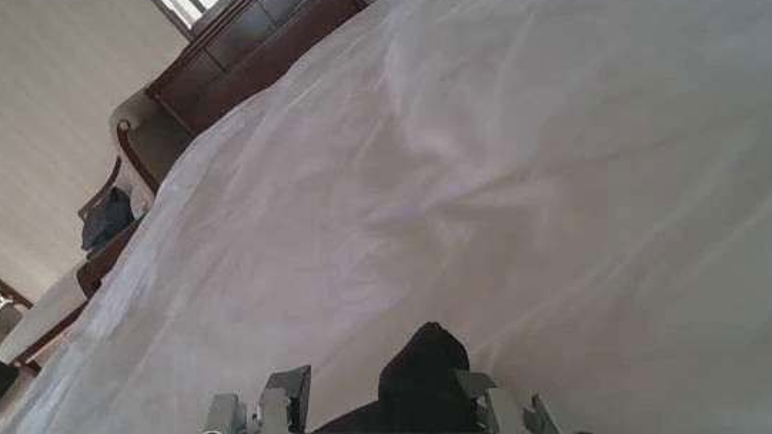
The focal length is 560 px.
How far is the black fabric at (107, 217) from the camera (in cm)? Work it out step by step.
True size ≈ 39.2 cm
Endpoints: (81, 242), (128, 199)
Size in pixels = √((128 − 81)² + (242 − 199)²) = 64 px
Distance from the camera = focal length × true size ÷ size in pixels = 560 × 39.2 ÷ 64 = 343.0 cm
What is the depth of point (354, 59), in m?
0.844
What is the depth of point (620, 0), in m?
0.383
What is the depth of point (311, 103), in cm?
81.2
